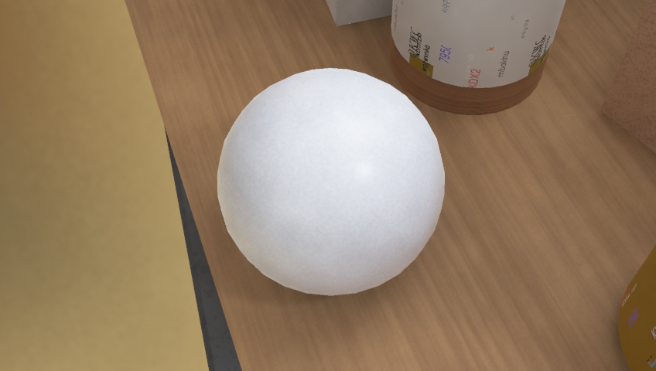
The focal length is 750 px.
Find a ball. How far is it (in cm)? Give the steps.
Pixel: (330, 182)
Opposite edges: (303, 71), (358, 291)
Apparent size = sqrt((358 - 303)**2 + (291 - 71)**2) = 227 px
Physical size ~ 6.3 cm
Depth = focal length * physical size / apparent size = 750 * 6.3 / 227 = 20.8 cm
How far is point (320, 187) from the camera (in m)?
0.190
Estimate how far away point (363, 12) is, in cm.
30.6
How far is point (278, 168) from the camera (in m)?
0.193
